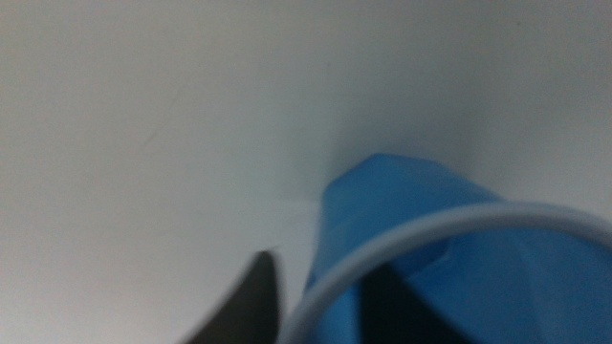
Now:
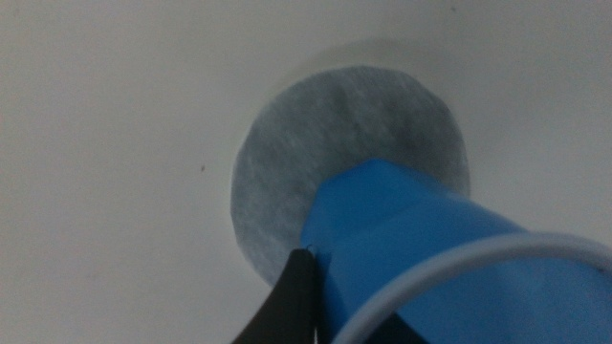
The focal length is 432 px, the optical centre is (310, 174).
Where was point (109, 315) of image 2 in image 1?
out of view
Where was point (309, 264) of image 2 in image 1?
on the gripper
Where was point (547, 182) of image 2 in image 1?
out of view
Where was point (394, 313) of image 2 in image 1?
on the gripper
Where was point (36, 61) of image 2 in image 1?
out of view
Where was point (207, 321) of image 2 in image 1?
out of view
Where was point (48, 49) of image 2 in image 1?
out of view
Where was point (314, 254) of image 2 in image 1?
on the gripper
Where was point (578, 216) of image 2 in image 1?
out of view
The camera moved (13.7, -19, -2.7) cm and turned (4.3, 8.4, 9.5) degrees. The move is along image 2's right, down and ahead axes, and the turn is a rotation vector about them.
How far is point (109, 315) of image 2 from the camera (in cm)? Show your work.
In image 1: out of view, so can't triangulate
Depth ≈ 15.6 cm
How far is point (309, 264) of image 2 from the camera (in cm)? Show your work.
In image 1: it moves with the camera, so can't triangulate
Depth ≈ 10.5 cm
